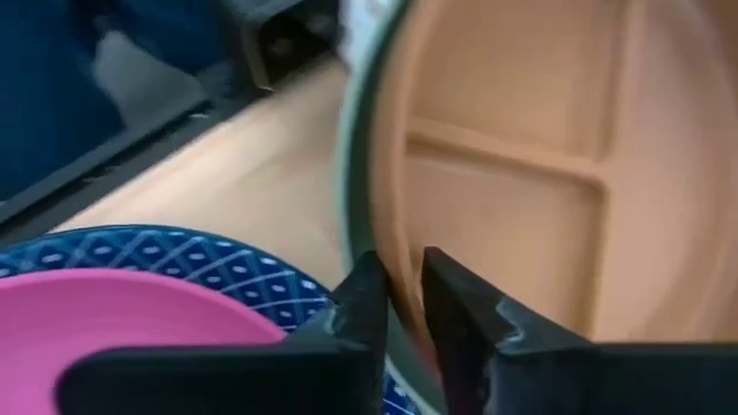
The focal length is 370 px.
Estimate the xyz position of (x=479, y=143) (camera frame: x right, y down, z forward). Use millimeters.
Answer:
(34, -19, 116)

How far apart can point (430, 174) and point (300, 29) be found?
9.1cm

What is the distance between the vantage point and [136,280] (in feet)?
0.376

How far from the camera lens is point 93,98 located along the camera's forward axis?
0.520 ft

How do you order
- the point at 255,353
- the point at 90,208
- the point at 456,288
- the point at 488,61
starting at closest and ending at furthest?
the point at 255,353
the point at 456,288
the point at 488,61
the point at 90,208

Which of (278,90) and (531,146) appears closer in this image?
(531,146)

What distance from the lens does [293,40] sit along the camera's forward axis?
0.157 meters

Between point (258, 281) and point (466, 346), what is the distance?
83 mm

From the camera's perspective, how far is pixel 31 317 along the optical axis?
117 mm

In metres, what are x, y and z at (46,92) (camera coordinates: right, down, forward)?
(-0.137, -0.048, 0.158)

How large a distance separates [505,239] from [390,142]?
0.189ft

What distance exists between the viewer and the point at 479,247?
0.400 feet

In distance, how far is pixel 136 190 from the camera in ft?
0.499

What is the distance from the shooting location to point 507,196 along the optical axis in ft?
0.405

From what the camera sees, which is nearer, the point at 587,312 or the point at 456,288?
the point at 456,288

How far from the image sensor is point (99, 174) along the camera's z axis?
0.498 feet

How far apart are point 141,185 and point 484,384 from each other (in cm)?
14.9

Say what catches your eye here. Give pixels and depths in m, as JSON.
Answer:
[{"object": "blue patterned plate", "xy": [173, 254], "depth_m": 0.128}]
